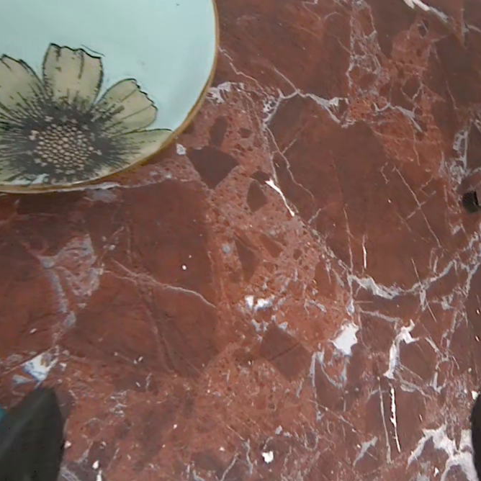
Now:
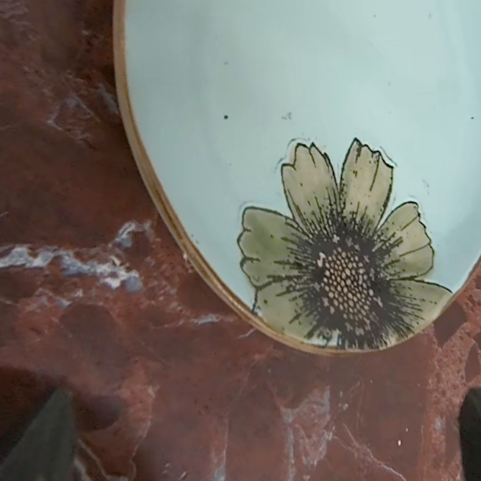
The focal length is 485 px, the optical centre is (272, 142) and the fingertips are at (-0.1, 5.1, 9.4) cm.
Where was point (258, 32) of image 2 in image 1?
out of view
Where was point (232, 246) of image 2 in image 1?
out of view
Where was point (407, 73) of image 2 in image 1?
out of view
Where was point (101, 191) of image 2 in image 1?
out of view
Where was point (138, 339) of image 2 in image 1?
out of view
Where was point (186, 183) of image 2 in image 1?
out of view
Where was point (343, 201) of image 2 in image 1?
[50, 90]
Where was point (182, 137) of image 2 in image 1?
out of view
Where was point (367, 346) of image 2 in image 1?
[76, 179]
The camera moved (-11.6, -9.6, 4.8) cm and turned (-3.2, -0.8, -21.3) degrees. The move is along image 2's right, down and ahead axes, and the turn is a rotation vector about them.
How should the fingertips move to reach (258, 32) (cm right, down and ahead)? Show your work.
In image 1: out of view, so can't triangulate
Depth ≈ 16.7 cm
Right of the camera ≈ -0.5 cm
Down from the camera ≈ -3.5 cm
Offset = (right, down, depth) - fingertips = (-0.5, -3.5, 16.7) - (-0.1, 5.1, 9.4) = (-0.4, -8.6, 7.3) cm
Is that point where the fingertips would close? no
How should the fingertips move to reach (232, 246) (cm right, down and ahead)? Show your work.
In image 1: out of view, so can't triangulate
Depth ≈ 15.2 cm
Right of the camera ≈ -1.3 cm
Down from the camera ≈ 3.1 cm
Offset = (right, down, depth) - fingertips = (-1.3, 3.1, 15.2) - (-0.1, 5.1, 9.4) = (-1.2, -2.0, 5.8) cm
Is that point where the fingertips would close? no
